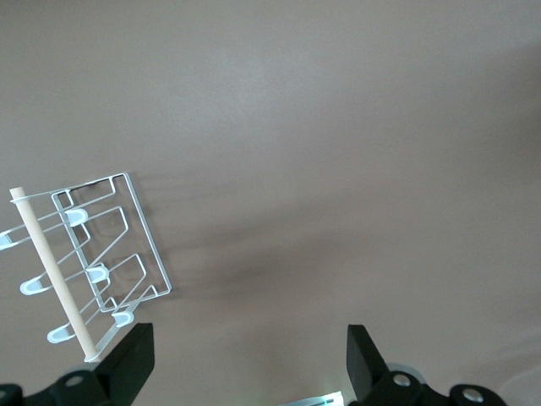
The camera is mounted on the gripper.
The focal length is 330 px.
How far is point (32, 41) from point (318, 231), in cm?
55.6 centimeters.

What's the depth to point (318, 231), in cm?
59.1 centimeters.

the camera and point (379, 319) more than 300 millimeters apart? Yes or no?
Yes.

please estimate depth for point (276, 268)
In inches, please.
23.6 inches.

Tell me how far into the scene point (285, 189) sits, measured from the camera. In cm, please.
57.3 centimeters.

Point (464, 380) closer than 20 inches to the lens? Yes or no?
No.

